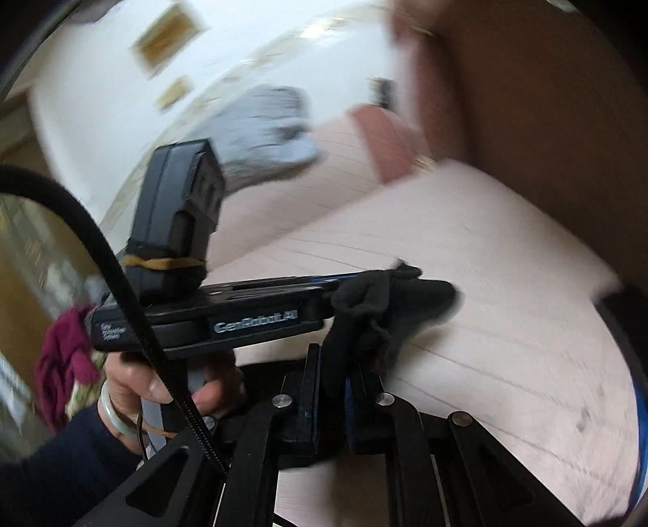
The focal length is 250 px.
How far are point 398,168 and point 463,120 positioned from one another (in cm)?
21.6

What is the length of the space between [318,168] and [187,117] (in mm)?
666

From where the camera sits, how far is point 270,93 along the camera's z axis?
58.3 centimetres

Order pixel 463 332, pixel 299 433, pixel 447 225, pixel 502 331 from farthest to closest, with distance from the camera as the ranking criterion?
pixel 447 225 > pixel 463 332 > pixel 502 331 > pixel 299 433

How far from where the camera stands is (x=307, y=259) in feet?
1.497

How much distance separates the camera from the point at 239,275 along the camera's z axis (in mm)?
572

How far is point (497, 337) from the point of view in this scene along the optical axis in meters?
0.173

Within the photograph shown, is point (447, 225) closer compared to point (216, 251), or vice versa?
point (447, 225)

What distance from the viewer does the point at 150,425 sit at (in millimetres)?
106

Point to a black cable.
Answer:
(121, 284)

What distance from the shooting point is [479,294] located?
0.216 metres

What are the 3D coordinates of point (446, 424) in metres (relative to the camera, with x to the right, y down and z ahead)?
(0.040, 0.046, 0.066)

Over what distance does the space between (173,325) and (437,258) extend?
28.8 centimetres

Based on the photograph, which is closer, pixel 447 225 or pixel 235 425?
pixel 235 425

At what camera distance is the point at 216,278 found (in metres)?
0.650

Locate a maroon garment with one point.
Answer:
[60, 365]

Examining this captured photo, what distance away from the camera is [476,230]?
285mm

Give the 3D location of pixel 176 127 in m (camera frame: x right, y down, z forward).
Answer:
(-0.614, -0.649, 0.726)

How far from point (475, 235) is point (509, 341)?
168mm
